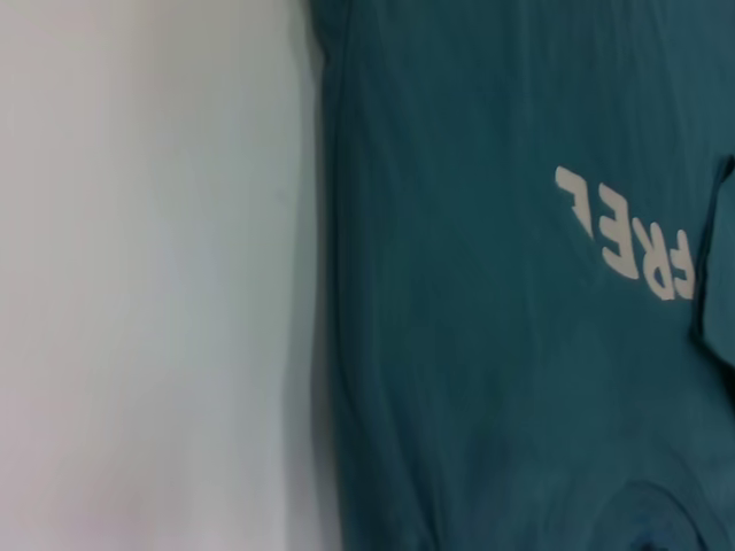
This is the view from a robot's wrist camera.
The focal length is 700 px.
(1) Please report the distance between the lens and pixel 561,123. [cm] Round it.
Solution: 38 cm
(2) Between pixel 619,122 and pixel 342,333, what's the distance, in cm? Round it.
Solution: 27 cm
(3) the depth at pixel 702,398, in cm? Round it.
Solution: 43 cm
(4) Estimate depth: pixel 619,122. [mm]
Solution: 430 mm
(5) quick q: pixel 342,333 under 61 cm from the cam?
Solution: Yes
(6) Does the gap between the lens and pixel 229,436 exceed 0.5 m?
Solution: No
